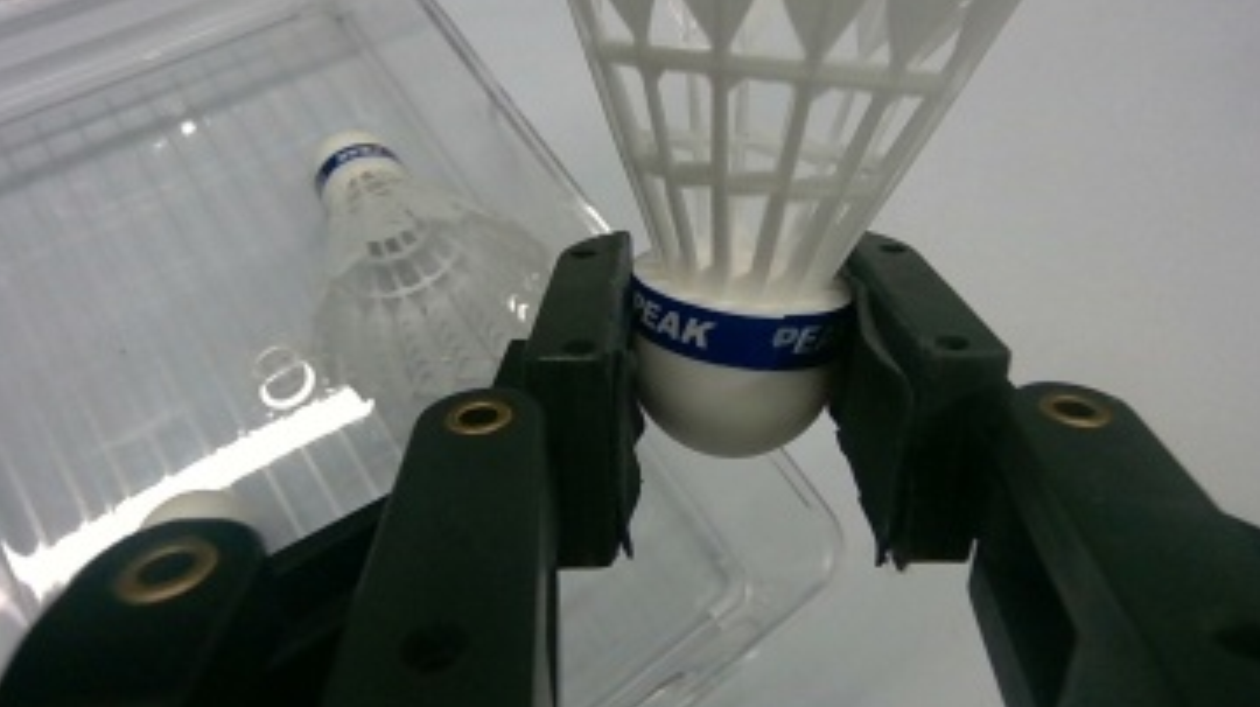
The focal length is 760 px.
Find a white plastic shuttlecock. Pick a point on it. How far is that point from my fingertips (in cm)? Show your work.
Where the fingertips would meet: pixel (713, 292), depth ≈ 10.8 cm
White plastic shuttlecock: pixel (439, 271), depth ≈ 22.6 cm
Ahead = object depth - fingertip depth = 22.6 - 10.8 = 11.8 cm
Right of the fingertips ≈ -7.6 cm
Down from the fingertips ≈ -1.2 cm
Straight-line distance = sqrt(ahead^2 + right^2 + down^2) = sqrt(11.8^2 + (-7.6)^2 + (-1.2)^2) = 14.1 cm
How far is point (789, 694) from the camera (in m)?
0.203
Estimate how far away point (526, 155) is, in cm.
26.2
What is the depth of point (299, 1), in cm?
27.4
